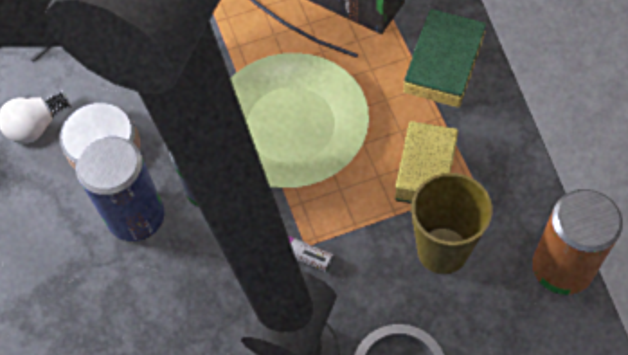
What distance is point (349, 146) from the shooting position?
1.011 m

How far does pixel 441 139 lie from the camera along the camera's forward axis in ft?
3.234

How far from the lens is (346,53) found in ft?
3.562

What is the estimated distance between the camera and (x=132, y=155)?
89.5 cm

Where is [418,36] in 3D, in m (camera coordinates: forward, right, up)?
(1.098, 0.128, 0.171)

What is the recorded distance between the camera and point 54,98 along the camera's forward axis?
103.8 cm

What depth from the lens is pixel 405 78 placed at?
1034mm

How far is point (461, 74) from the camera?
103.3 cm

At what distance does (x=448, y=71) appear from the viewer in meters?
1.036

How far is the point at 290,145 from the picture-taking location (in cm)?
102.8

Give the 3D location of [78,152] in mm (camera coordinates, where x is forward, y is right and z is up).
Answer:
(1003, -262, 27)

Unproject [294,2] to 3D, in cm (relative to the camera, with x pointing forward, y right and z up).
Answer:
(113.1, -2.4, 21.7)
